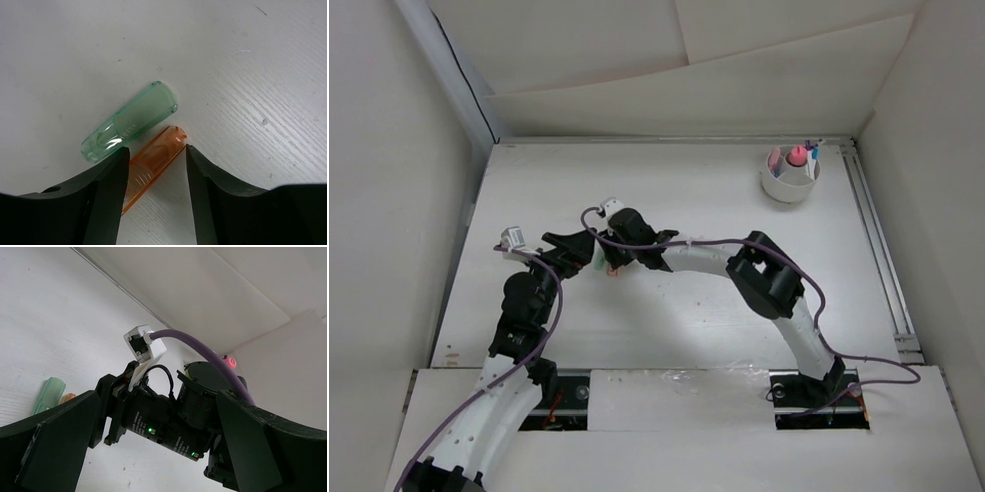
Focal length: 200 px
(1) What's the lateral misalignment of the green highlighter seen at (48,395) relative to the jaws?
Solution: 15.9 cm left
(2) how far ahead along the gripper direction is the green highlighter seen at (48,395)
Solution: ~7.0 cm
